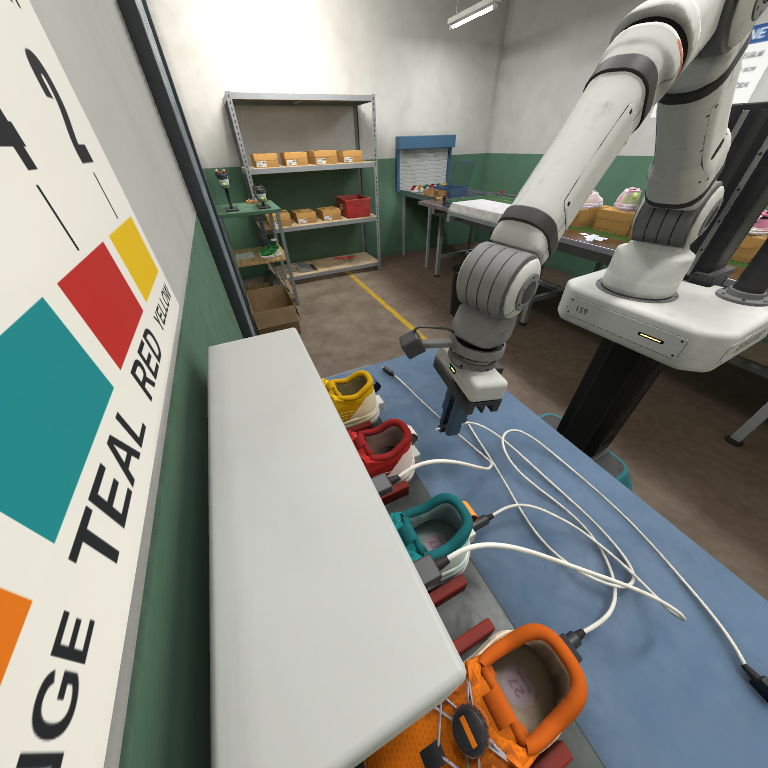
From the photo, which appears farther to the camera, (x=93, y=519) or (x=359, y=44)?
(x=359, y=44)

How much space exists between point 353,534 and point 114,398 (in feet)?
0.47

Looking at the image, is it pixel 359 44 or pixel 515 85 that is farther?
pixel 515 85

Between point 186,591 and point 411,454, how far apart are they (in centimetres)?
28.0

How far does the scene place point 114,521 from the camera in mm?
121

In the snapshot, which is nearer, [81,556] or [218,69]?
[81,556]

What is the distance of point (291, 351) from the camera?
31.8 centimetres

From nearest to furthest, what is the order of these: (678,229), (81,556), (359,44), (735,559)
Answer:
(81,556), (678,229), (735,559), (359,44)

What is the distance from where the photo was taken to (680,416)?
1688 mm

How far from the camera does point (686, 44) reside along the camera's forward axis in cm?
27.1

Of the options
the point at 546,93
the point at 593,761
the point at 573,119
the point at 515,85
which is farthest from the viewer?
the point at 515,85

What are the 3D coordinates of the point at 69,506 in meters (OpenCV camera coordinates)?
(-0.108, 0.042, 0.102)

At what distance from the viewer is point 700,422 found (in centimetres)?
164.9

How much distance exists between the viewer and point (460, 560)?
0.31m

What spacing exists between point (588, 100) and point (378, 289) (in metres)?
3.08

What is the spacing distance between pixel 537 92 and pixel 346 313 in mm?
3217

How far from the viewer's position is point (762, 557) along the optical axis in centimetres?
112.2

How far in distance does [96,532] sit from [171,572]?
0.07m

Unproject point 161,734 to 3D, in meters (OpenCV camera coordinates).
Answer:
(-0.087, 0.137, 0.115)

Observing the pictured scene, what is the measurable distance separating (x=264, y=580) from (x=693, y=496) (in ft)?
6.21

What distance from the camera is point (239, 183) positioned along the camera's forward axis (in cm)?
308.1

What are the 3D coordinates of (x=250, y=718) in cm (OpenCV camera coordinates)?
(-5.2, 13.0, 11.5)

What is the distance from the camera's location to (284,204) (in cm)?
335.1
